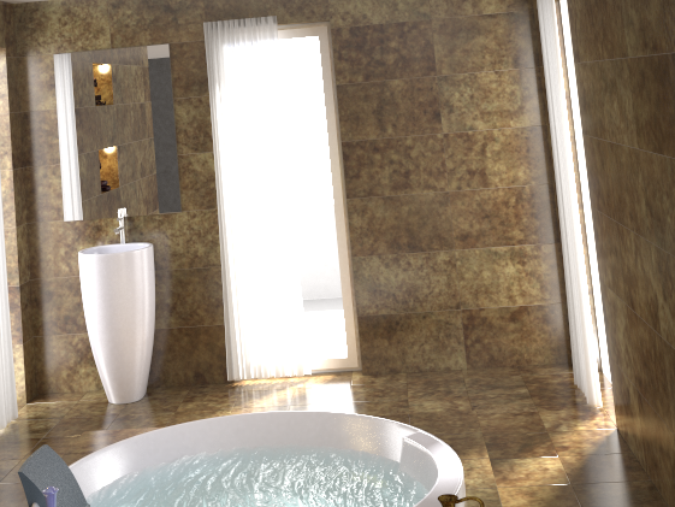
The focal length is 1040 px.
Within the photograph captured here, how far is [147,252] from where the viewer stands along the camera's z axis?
255 inches

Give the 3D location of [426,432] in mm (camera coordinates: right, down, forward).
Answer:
(388, 763, 5022)

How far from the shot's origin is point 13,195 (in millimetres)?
6551

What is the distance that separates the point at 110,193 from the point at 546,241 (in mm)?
2744

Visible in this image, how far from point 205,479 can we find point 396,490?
87 centimetres

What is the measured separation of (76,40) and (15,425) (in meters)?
2.33

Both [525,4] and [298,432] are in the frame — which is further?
[525,4]

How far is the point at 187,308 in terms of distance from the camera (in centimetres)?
681

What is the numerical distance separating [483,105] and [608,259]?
169 cm

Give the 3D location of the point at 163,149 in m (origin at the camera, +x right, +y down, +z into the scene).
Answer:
(-1.11, -0.64, 6.65)

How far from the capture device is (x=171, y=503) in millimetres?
4759

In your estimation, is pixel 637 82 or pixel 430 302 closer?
pixel 637 82

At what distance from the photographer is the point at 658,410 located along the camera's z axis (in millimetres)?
4538

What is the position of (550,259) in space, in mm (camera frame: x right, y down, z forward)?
(1293, 16, 6653)

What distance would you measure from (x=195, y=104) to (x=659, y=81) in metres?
3.57

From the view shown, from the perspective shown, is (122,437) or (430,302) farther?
(430,302)

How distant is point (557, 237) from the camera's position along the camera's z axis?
6.63m

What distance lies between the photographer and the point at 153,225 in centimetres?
674

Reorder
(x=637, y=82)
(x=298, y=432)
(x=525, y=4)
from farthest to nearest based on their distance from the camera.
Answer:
1. (x=525, y=4)
2. (x=298, y=432)
3. (x=637, y=82)

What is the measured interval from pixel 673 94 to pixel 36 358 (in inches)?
185

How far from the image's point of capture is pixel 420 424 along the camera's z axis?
5.43 metres

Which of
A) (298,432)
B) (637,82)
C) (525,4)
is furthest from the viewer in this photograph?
(525,4)

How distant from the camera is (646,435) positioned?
15.9ft
